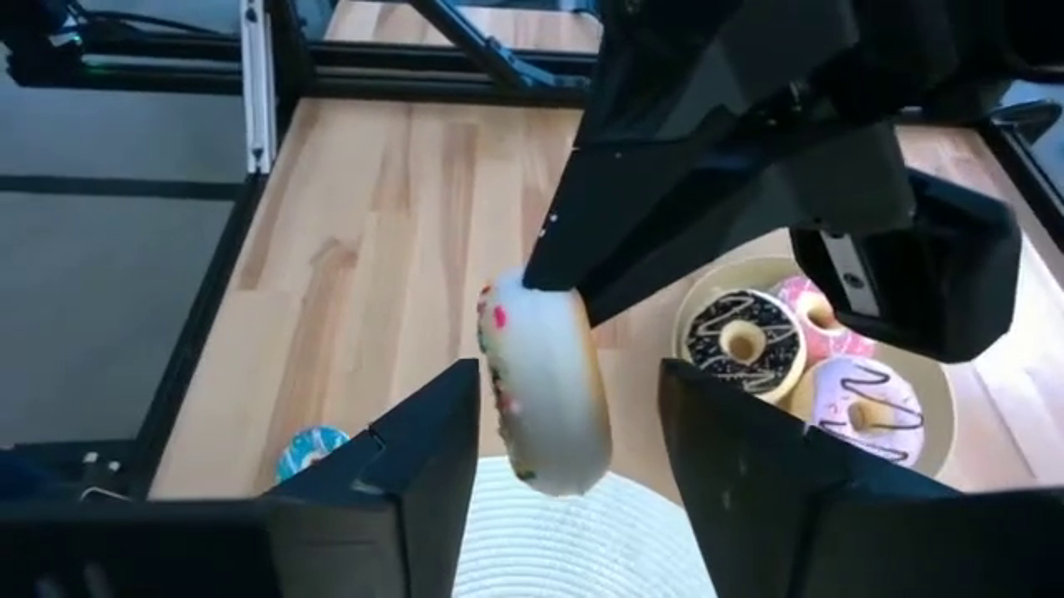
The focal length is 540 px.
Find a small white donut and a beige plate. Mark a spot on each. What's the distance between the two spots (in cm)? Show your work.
Small white donut: at (534, 329), depth ≈ 9.5 cm
Beige plate: at (755, 273), depth ≈ 43.6 cm
Gap in the image plane ≈ 18.3 cm
Depth gap = 43.6 − 9.5 = 34.1 cm
Straight-line distance = √(gap in the image plane² + depth gap²) = √(18.3² + 34.1²) = 38.7 cm
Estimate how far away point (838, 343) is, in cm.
38.3
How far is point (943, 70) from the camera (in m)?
0.11
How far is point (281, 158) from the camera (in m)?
0.50
